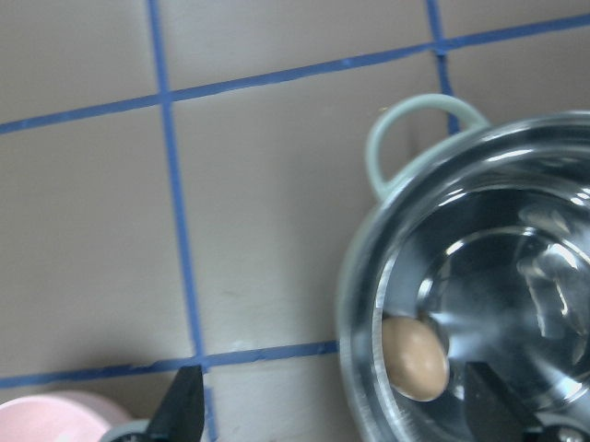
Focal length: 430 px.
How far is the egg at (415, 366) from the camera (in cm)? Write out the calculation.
True size ≈ 5.6 cm
Edge pixels: (415, 319), (415, 400)
Size in pixels = 400 - 319 = 81 px
Distance from the camera = focal length * true size / size in pixels = 430 * 5.6 / 81 = 29.7 cm
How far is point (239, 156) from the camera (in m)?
0.407
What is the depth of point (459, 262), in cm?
34.7
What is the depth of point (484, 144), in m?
0.267
